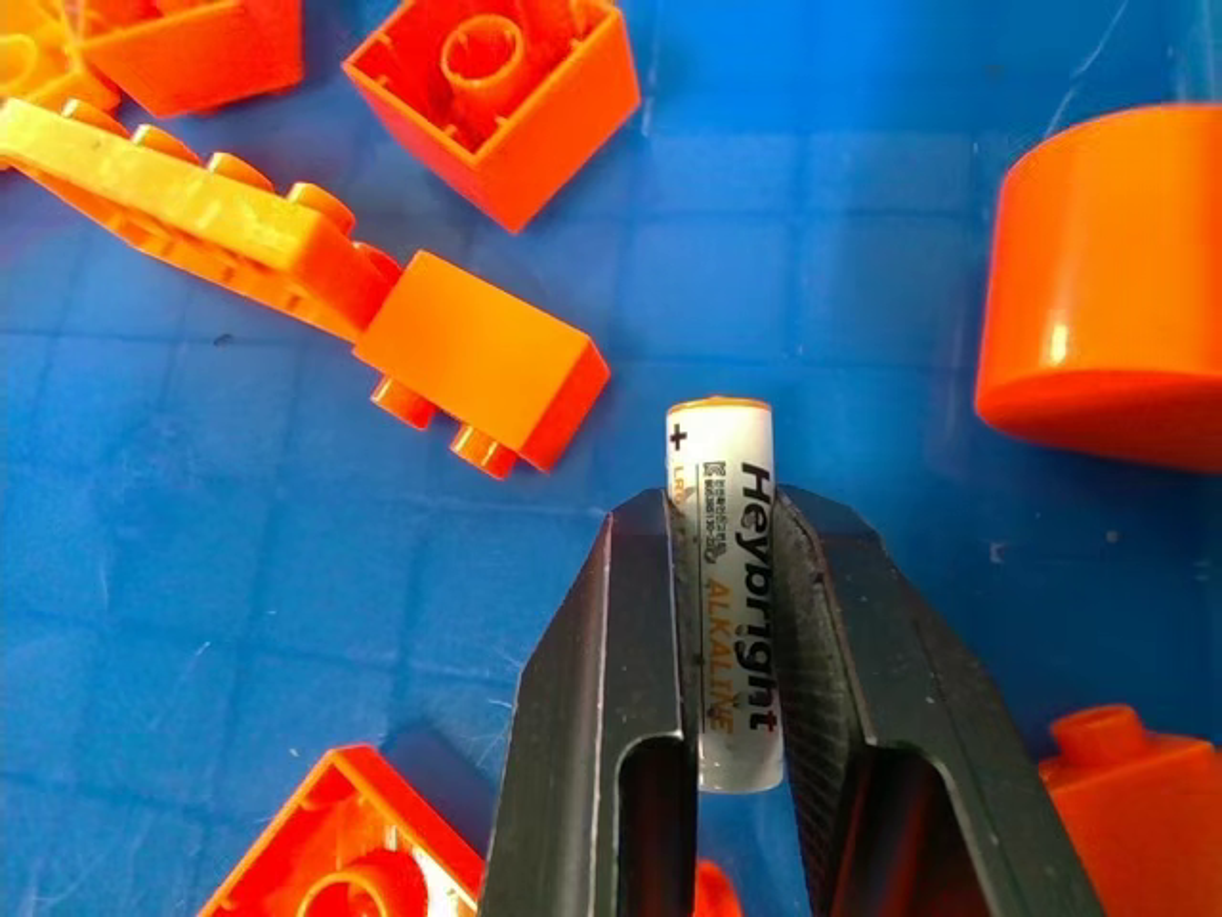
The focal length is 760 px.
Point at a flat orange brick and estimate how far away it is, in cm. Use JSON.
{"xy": [478, 363], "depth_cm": 11.7}
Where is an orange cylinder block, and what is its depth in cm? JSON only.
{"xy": [1106, 306], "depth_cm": 8.0}
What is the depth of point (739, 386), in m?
0.120
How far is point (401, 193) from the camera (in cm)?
14.5
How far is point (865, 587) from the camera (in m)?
0.071
